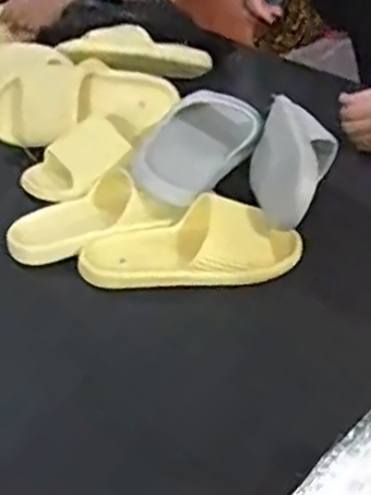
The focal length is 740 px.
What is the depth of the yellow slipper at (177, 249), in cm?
81.8
